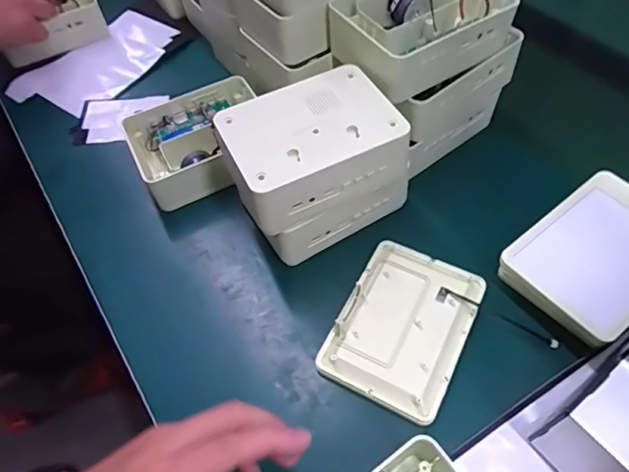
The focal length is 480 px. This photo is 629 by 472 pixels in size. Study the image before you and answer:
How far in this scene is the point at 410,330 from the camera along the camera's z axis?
386mm

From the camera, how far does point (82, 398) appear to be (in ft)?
2.986

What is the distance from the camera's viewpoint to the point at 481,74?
447 mm

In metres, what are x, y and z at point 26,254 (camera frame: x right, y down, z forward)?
(-0.386, 0.025, 0.641)

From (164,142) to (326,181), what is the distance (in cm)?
21.2

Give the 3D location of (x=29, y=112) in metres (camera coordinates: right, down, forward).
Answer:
(-0.356, -0.154, 0.598)

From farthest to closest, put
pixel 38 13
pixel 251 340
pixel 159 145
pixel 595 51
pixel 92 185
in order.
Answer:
pixel 595 51 → pixel 38 13 → pixel 92 185 → pixel 159 145 → pixel 251 340

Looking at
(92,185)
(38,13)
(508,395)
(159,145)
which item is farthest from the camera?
(38,13)

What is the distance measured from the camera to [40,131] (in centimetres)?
57.5

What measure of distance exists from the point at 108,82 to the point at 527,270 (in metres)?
0.541

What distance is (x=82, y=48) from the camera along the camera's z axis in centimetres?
65.7

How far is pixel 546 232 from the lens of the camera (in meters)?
0.402

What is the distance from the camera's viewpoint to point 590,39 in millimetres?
789

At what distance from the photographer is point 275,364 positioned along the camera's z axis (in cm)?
39.3

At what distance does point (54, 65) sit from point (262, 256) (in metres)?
0.433

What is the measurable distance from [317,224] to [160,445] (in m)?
0.210

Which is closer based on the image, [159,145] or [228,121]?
[228,121]

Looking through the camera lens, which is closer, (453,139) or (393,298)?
(393,298)

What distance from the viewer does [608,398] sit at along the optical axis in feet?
0.948

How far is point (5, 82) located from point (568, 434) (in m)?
0.730

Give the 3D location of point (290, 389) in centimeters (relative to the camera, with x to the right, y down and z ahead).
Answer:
(-1.9, 12.3, 38.4)

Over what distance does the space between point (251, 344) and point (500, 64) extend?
1.140 ft

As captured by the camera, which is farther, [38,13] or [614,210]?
[38,13]
